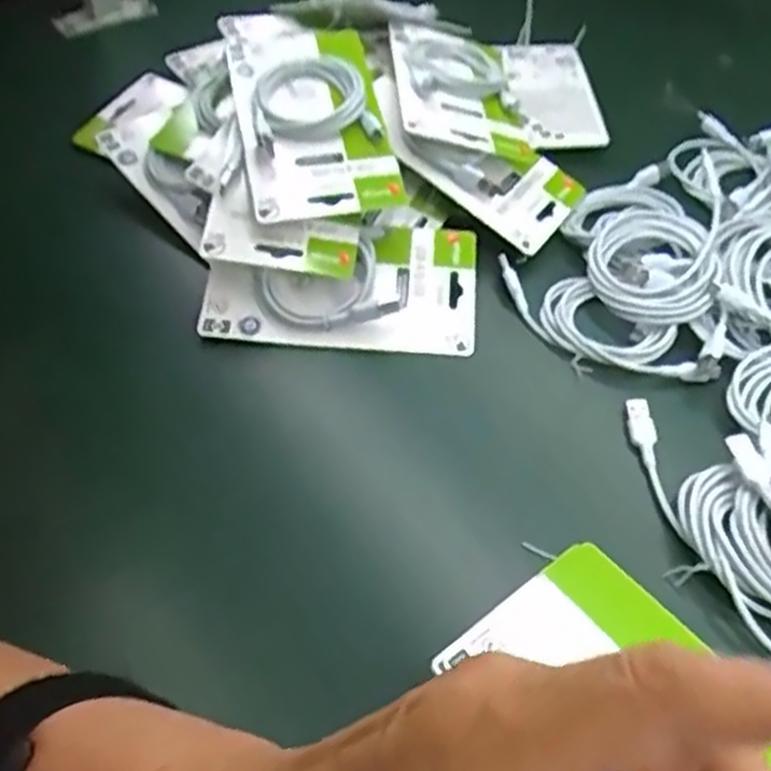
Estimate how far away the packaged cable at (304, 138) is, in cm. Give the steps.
Endpoints: (299, 32), (333, 216)
Physical size ≈ 13.0 cm
Size in pixels = √((333 - 299)² + (216 - 32)²) = 187 px
Focal length ≈ 790 px
Distance = focal length × physical size / size in pixels = 790 × 13.0 / 187 = 54.9 cm
